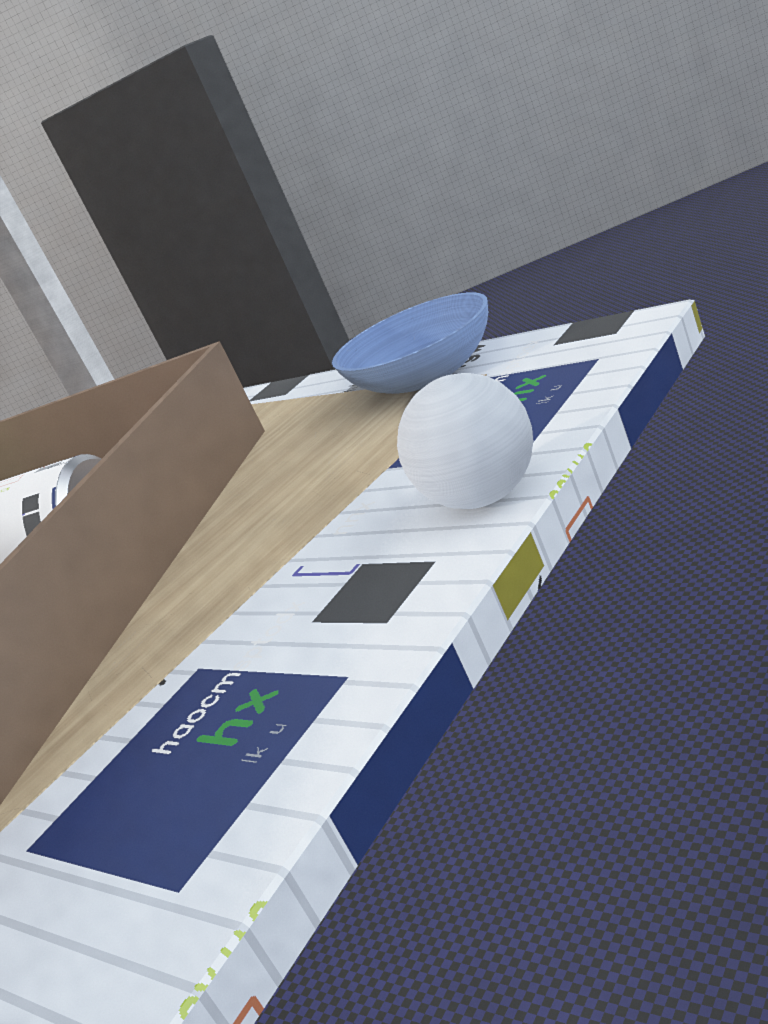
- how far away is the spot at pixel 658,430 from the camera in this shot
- The camera is 1927mm from the spot at pixel 658,430.
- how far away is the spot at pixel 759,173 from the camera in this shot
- The camera is 3169mm from the spot at pixel 759,173.
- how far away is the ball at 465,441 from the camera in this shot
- The camera is 468mm from the ball at 465,441.
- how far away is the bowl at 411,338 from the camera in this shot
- The camera is 757mm from the bowl at 411,338.
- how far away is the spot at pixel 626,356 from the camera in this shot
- The camera is 604mm from the spot at pixel 626,356.
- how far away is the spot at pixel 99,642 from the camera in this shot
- The camera is 532mm from the spot at pixel 99,642.
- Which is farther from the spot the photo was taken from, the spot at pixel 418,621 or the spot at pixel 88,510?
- Looks like the spot at pixel 88,510.
